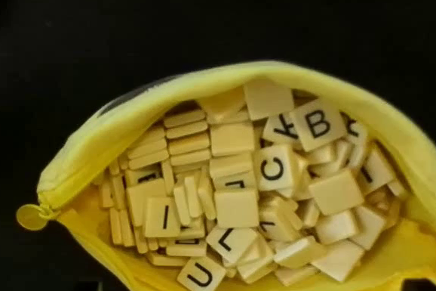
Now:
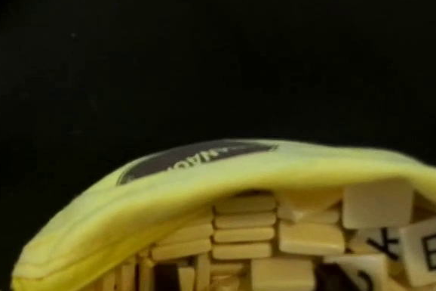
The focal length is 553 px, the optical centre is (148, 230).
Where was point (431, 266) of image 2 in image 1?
[315, 134]
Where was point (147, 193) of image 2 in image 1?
[110, 119]
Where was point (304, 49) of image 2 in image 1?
[208, 1]
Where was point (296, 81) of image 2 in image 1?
[208, 24]
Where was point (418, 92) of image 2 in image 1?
[294, 14]
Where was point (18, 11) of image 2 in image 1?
[8, 16]
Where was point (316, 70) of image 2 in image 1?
[220, 14]
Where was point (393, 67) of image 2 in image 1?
[273, 0]
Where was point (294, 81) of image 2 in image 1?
[207, 25]
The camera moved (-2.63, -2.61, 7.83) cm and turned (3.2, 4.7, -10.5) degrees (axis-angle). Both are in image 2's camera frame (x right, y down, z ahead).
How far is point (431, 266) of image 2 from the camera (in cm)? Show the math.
In image 1: (315, 134)
Lens distortion: small
Corrected for the turn = (315, 134) rotated by (-3.2, -4.7, 10.5) degrees = (277, 194)
Parallax in x = 277 − 431 = -154 px
Pixels from centre = 277 − 148 = 129 px
Depth = (focal length × move right − pixels from centre × move ahead) ÷ parallax = (553 × (-2.63) − 129 × 7.83) ÷ (-154) = (-1454.39 − 1010.07) ÷ (-154) = -2464.46 ÷ (-154) = 16.0 cm
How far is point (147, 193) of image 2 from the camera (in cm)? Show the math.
In image 1: (110, 119)
Lens distortion: small
Corrected for the turn = (110, 119) rotated by (-3.2, -4.7, 10.5) degrees = (83, 141)
Parallax in x = 83 − 147 = -64 px
Pixels from centre = 83 − 148 = -65 px
Depth = (focal length × move right − pixels from centre × move ahead) ÷ parallax = (553 × (-2.63) − (-65) × 7.83) ÷ (-64) = (-1454.39 − (-508.95)) ÷ (-64) = -945.44 ÷ (-64) = 14.8 cm
